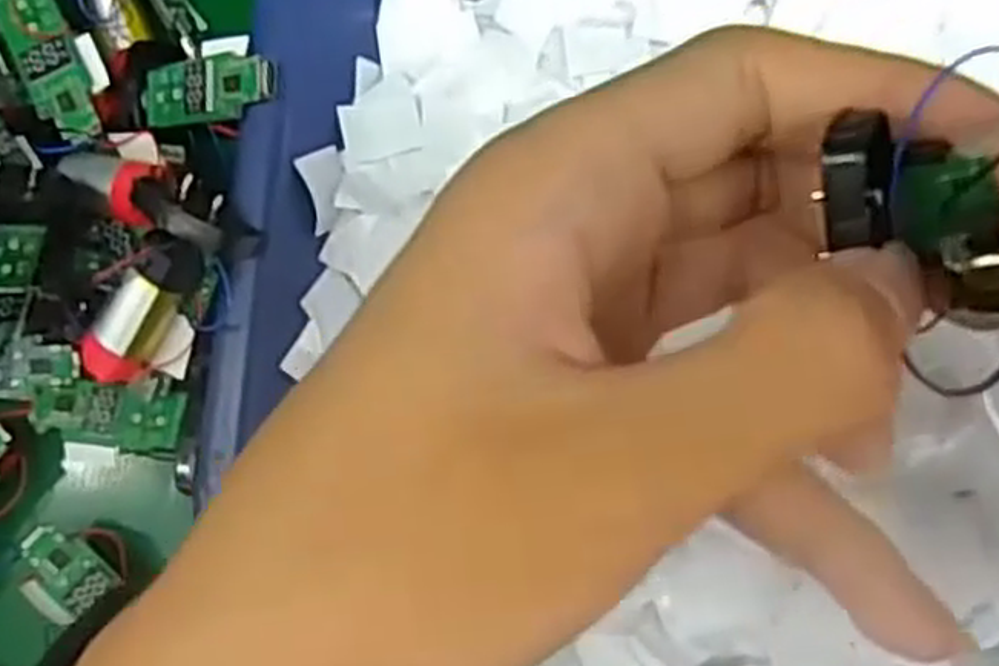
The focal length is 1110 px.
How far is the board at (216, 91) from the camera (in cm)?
27.3
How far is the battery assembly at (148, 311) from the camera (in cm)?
25.9
